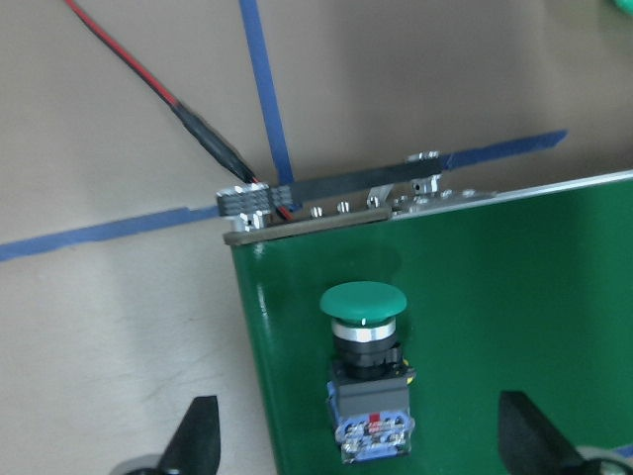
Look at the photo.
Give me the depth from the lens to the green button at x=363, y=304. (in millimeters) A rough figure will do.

209 mm

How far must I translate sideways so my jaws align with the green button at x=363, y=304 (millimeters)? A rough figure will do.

right 7 mm

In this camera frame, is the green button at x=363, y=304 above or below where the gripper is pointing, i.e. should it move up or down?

up

